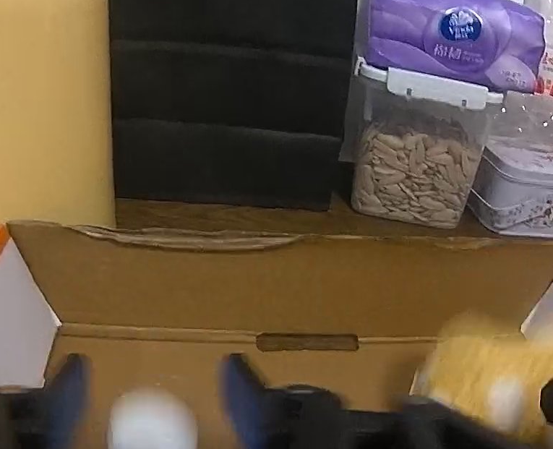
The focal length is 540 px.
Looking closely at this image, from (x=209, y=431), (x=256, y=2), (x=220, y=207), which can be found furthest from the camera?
(x=220, y=207)

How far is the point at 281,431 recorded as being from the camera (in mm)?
94

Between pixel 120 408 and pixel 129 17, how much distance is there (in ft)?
0.906

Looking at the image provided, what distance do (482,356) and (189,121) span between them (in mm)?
276

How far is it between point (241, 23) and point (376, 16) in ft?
0.326

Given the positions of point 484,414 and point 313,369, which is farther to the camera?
point 313,369

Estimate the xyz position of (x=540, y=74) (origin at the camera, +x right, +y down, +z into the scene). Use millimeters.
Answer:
(265, -142, 469)

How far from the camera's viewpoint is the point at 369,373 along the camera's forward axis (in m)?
0.284

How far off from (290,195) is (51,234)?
0.227 m

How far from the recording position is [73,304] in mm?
266

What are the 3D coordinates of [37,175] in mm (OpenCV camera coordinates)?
(-130, -28, 275)

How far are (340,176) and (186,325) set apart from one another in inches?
9.18

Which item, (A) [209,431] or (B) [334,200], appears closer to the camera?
(A) [209,431]

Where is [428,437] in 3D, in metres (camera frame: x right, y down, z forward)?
(0.027, 0.036, 0.085)

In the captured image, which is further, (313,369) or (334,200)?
(334,200)

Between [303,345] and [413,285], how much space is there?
0.069 meters

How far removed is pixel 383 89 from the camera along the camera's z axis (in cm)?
38.2

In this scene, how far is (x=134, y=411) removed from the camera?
0.780 feet

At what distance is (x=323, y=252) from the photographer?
0.271 metres

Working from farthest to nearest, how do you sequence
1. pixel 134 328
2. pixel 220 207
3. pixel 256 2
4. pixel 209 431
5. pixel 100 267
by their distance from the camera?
pixel 220 207 → pixel 256 2 → pixel 134 328 → pixel 100 267 → pixel 209 431

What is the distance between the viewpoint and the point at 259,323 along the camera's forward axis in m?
0.289

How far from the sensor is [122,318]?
276mm

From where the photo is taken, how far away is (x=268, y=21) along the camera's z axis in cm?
37.3
